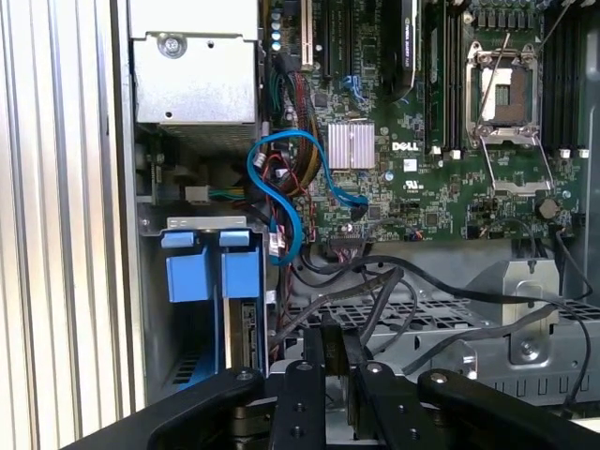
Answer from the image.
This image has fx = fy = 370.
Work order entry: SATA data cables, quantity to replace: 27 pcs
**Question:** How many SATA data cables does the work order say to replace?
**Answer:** The work order says to replace 27 pcs of SATA data cables.

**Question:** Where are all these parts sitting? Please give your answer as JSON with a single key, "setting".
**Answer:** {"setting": "inside an open metal computer case"}

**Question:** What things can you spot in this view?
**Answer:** Circuit board, CPU socket, heatsink, cables, metal box, blue brackets, black gripper

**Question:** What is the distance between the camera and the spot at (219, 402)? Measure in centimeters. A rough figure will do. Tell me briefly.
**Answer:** Close to 9 cm.

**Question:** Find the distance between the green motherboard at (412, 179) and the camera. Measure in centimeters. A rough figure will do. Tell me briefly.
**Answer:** Looks like 36 cm.

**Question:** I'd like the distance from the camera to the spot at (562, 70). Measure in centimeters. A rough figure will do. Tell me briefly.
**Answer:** Roughly 37 cm from the viewpoint.

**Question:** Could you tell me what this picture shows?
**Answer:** It shows a robot gripper reaching over an opened desktop computer, with its circuit board, cables, metal housing and blue plastic brackets exposed.

